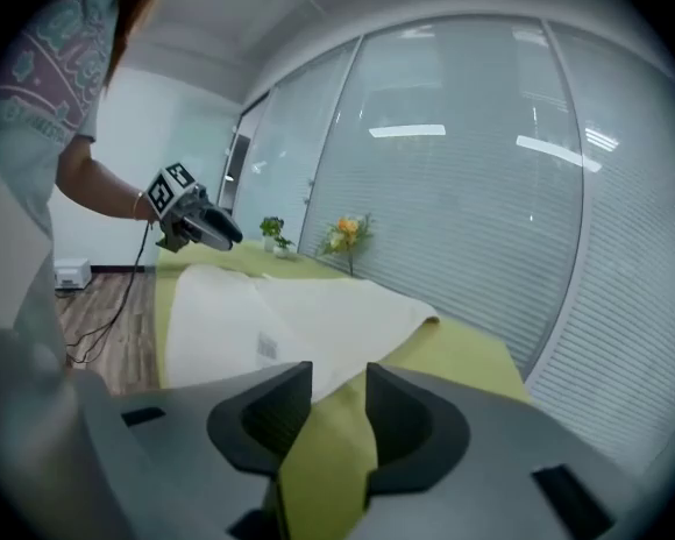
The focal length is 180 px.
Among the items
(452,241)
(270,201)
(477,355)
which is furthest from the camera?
(270,201)

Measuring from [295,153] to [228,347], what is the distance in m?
1.17

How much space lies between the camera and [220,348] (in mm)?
147

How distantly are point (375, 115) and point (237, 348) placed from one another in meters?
0.96

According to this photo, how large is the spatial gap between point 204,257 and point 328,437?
513 millimetres

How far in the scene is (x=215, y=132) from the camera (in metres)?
1.69

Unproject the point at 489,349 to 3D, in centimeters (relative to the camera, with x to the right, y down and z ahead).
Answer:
(35.6, 18.4, 31.1)

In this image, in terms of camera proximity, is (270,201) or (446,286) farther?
(270,201)

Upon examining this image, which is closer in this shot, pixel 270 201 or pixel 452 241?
pixel 452 241

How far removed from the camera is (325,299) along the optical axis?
0.36 meters

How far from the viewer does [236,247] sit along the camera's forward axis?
66.4 cm

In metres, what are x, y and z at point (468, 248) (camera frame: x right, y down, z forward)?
(0.397, -0.068, 0.461)

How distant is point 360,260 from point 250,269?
1.347ft

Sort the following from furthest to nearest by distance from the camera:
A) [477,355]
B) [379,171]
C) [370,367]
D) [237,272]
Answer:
[379,171]
[237,272]
[477,355]
[370,367]

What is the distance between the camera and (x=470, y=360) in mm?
255

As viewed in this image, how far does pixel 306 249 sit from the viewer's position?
88.9cm

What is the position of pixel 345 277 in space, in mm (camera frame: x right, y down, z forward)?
(28, 28, 641)

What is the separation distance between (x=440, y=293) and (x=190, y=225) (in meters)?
0.66

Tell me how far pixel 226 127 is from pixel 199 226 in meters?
2.69

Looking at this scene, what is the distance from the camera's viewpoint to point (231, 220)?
328mm

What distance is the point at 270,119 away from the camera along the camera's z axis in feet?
4.07

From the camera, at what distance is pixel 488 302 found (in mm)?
420

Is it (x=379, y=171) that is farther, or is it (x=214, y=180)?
(x=214, y=180)
